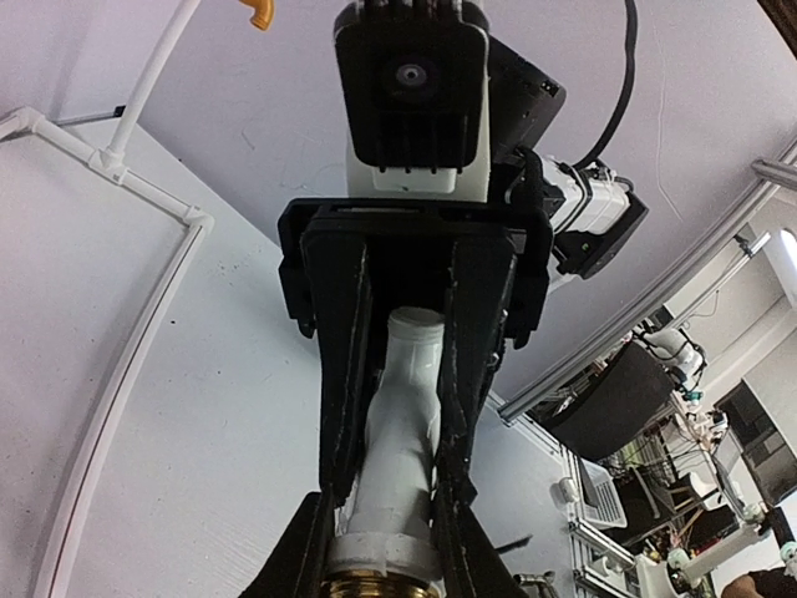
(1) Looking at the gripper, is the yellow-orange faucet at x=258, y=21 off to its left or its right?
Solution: left
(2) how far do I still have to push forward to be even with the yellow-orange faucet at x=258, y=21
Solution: around 35.8 cm
